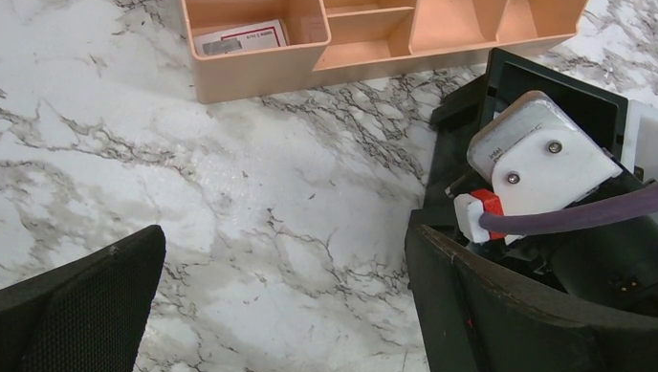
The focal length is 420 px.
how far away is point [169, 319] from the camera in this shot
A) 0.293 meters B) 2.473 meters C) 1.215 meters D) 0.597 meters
A) 0.293 meters
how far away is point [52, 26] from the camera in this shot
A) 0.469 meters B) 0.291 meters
B) 0.291 meters
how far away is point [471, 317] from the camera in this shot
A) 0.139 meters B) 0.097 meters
B) 0.097 meters
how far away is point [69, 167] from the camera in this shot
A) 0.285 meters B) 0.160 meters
A) 0.285 meters
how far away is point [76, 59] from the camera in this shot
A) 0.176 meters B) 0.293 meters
B) 0.293 meters
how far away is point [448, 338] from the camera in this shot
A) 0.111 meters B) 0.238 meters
A) 0.111 meters
